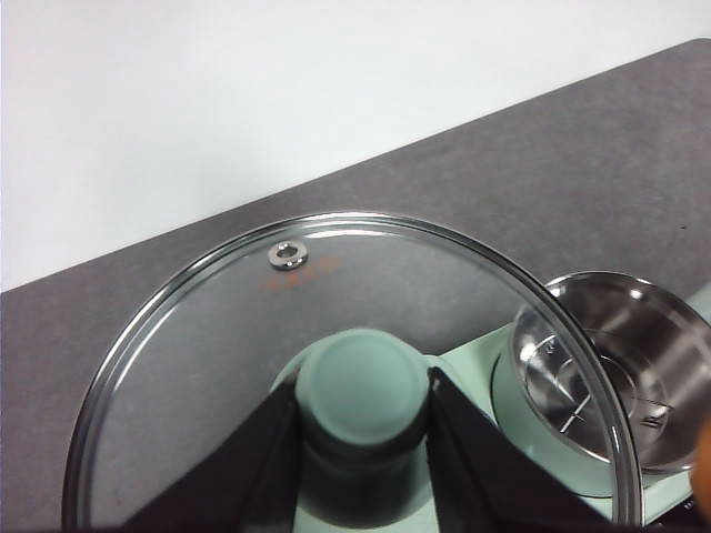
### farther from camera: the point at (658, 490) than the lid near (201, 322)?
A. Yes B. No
A

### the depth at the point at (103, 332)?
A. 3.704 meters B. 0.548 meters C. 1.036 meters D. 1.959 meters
B

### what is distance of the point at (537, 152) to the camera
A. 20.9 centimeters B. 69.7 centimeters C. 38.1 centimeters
B

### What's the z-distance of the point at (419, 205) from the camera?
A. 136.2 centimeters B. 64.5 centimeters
B

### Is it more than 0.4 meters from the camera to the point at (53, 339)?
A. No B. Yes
B

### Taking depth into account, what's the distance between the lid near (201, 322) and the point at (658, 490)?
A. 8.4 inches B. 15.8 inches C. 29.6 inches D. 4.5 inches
B

